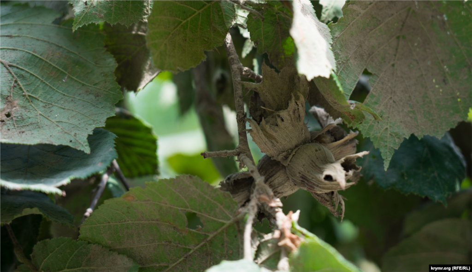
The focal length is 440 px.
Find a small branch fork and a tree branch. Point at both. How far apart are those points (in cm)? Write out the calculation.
Small branch fork: pixel (242, 146), depth ≈ 19.8 cm
Tree branch: pixel (20, 250), depth ≈ 22.0 cm
Offset across the image ≈ 12.3 cm
Depth offset = 22.0 - 19.8 = 2.2 cm
Total distance = √(offset across the image² + depth offset²) = √(12.3² + 2.2²) = 12.5 cm
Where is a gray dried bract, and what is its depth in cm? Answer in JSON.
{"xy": [281, 130], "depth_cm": 20.0}
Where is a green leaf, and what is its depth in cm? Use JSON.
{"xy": [166, 225], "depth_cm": 19.8}
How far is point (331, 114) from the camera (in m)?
0.232
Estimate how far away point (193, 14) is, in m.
0.208
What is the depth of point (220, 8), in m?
0.214
